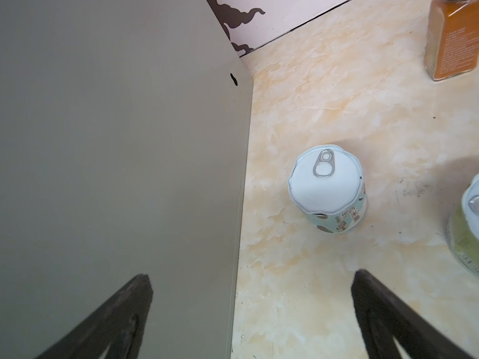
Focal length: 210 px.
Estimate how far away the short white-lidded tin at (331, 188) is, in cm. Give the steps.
Real span ~ 7.1 cm
Edges: (290, 195), (363, 183)
Span in pixels = sqrt((363 - 290)**2 + (195 - 183)**2) = 74 px
Distance = focal length * real span / span in pixels = 210 * 7.1 / 74 = 20.1 cm
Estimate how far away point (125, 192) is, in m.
0.165
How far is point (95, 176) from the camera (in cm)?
14.9
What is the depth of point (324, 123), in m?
0.320
